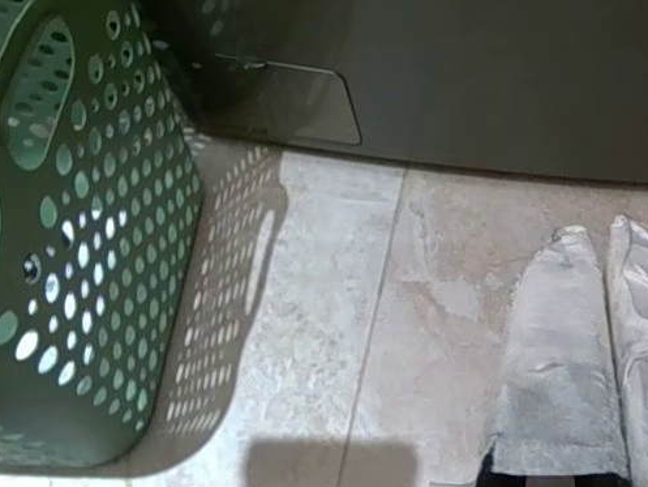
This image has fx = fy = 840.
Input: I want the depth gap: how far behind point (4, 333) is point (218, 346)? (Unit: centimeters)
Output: ~26.4 centimeters.
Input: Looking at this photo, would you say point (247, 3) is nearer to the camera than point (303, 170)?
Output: Yes.
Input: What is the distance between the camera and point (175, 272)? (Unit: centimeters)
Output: ~81.1 centimeters.
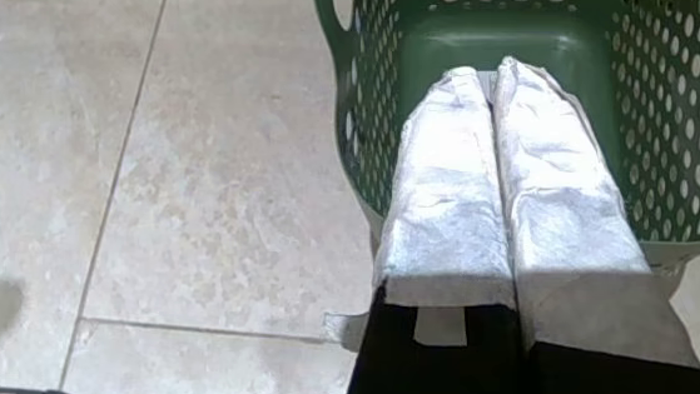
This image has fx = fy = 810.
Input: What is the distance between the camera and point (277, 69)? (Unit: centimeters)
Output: ~84.4 centimeters.
